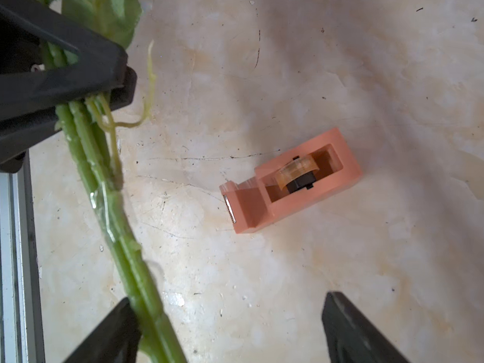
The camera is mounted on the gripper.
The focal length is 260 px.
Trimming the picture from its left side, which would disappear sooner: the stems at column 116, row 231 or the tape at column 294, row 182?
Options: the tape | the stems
the stems
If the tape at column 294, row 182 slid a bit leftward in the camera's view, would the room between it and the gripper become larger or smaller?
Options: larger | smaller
smaller
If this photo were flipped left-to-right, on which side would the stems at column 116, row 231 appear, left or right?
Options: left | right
right
